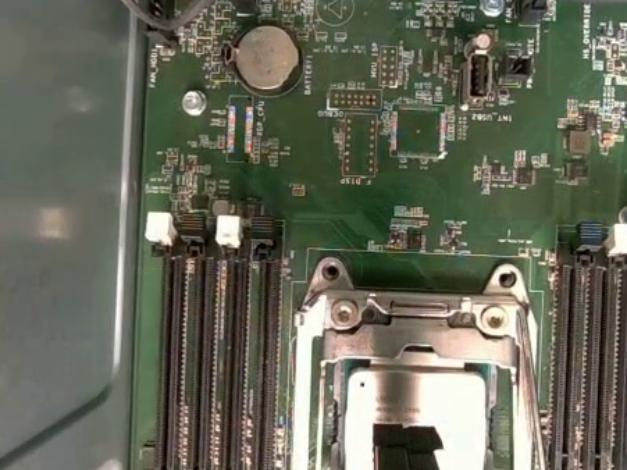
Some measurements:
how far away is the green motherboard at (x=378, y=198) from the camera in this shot 6.8 in.
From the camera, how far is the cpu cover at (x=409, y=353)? 6.6 in.
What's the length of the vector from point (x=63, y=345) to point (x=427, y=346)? 4.0 in.
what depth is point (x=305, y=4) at 6.9 in.
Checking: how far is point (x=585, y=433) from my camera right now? 6.5 in.
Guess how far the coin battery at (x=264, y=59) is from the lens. 6.7 in.
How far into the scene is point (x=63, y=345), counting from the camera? 5.8 in.
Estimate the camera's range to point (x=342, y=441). 6.7 in.
